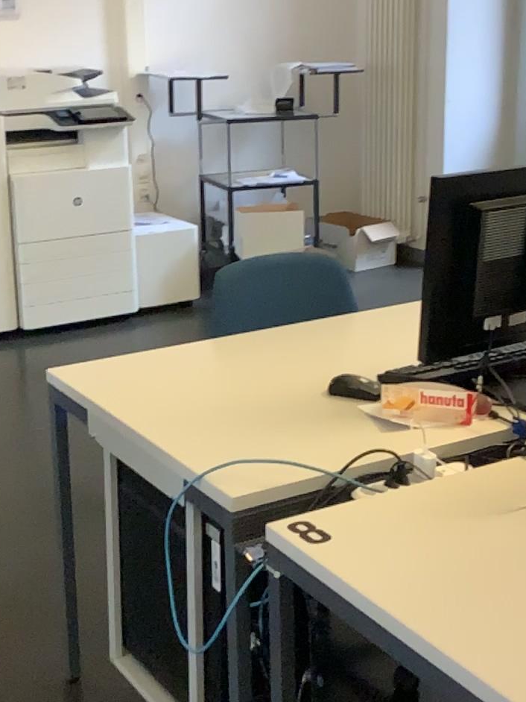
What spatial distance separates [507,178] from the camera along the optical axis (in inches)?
87.4

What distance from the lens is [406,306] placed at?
3031 mm

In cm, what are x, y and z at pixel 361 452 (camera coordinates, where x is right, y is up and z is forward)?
(17, -17, 207)

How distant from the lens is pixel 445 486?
195 cm

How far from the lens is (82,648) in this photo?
8.96 feet

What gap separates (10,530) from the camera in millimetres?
3463

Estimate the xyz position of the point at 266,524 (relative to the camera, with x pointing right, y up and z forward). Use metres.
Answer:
(0.01, -0.27, 1.85)

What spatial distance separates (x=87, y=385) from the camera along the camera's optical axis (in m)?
2.41

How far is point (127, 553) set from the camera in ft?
7.90

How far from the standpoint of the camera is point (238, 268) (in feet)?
9.84

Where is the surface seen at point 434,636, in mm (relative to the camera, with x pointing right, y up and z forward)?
(211, -351, 1502)

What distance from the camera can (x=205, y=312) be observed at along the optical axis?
2.93 metres
